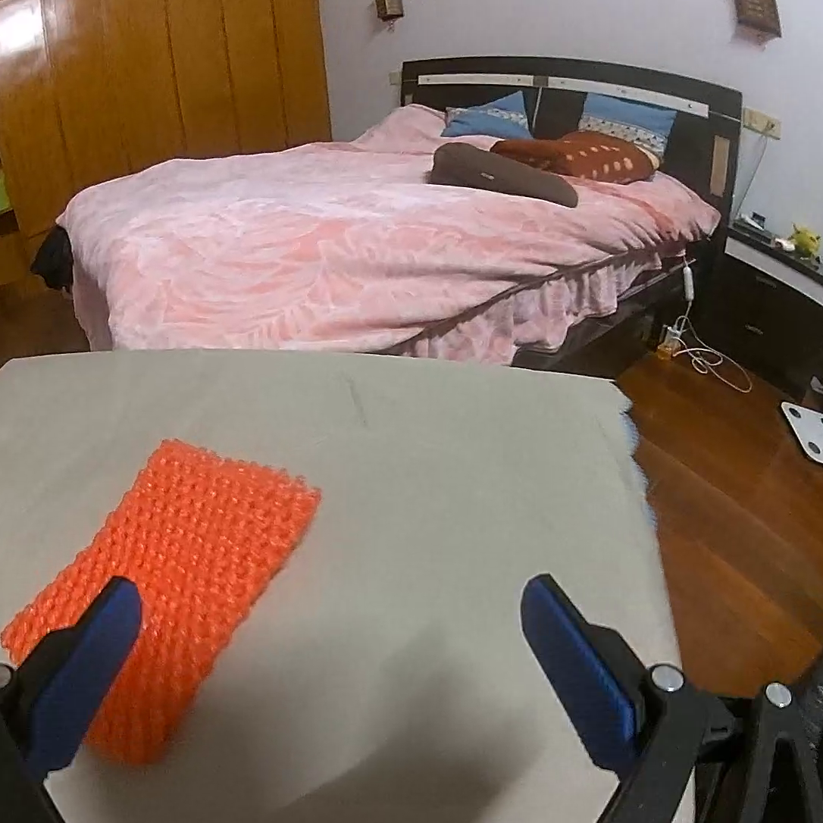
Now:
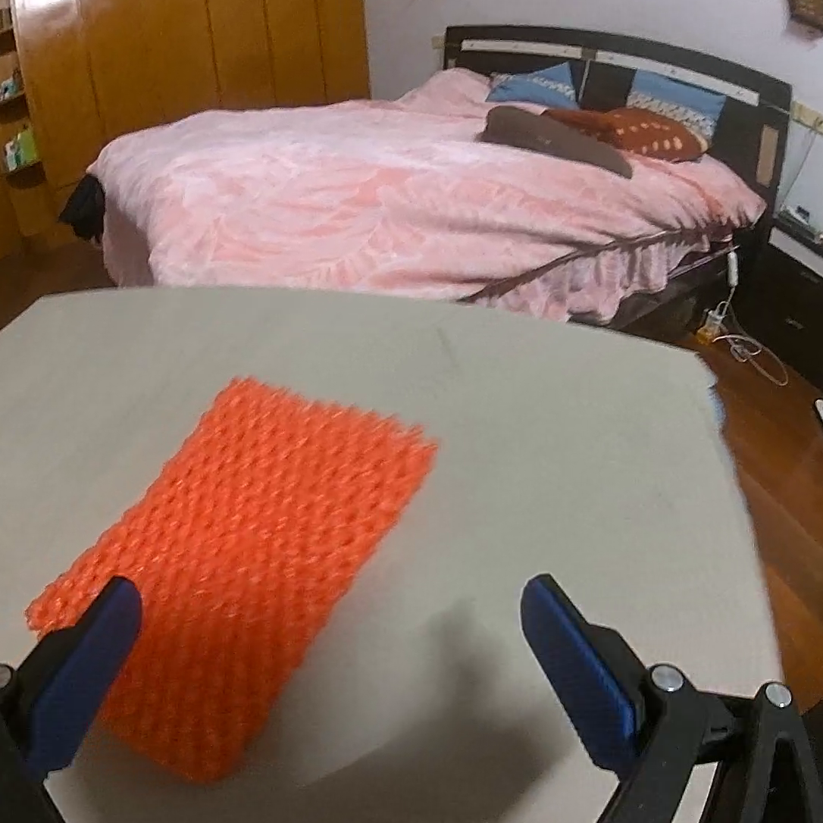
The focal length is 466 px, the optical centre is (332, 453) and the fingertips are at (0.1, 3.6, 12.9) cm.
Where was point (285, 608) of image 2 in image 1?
[194, 628]
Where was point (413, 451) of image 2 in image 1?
[298, 498]
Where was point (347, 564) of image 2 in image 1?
[243, 593]
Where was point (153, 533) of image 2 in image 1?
[98, 571]
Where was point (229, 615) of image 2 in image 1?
[153, 634]
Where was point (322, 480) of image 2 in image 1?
[225, 524]
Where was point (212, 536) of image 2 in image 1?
[143, 573]
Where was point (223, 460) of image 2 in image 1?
[153, 510]
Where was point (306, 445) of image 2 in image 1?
[216, 496]
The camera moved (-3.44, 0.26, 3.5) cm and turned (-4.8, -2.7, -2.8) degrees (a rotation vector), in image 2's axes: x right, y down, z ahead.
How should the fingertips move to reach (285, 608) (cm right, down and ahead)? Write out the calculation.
Match in image 1: (194, 628)
Lens distortion: too large to triangulate
Depth by eye: about 14.3 cm
Right of the camera: about -1.5 cm
Down from the camera: about 5.0 cm
Offset = (right, down, depth) - fingertips = (-1.5, 5.0, 14.3) - (0.1, 3.6, 12.9) = (-1.6, 1.4, 1.4) cm
If I closed now, would that point be between the fingertips? maybe
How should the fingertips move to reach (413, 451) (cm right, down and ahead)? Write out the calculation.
Match in image 1: (298, 498)
Lens distortion: small
Corrected for the turn = (298, 498) rotated by (4.8, 2.7, 2.8) degrees = (319, 458)
Parallax in x = 319 - 413 = -94 px
Pixels from centre = 319 - 332 = -13 px
Depth = (focal length * move right - pixels from centre * move ahead) / parallax = (466 * (-3.44) - (-13) * 3.5) / (-94) = (-1603.04 - (-45.5)) / (-94) = -1557.54 / (-94) = 16.6 cm
Right of the camera = (x - centre x) * depth / focal length = (413 - 332) * 16.6 / 466 = 2.9 cm
Down from the camera = (y - centre y) * depth / focal length = (451 - 453) * 16.6 / 466 = -0.1 cm
Offset = (right, down, depth) - fingertips = (2.9, -0.1, 16.6) - (0.1, 3.6, 12.9) = (2.8, -3.7, 3.7) cm
If I closed now, would that point be between the fingertips? no
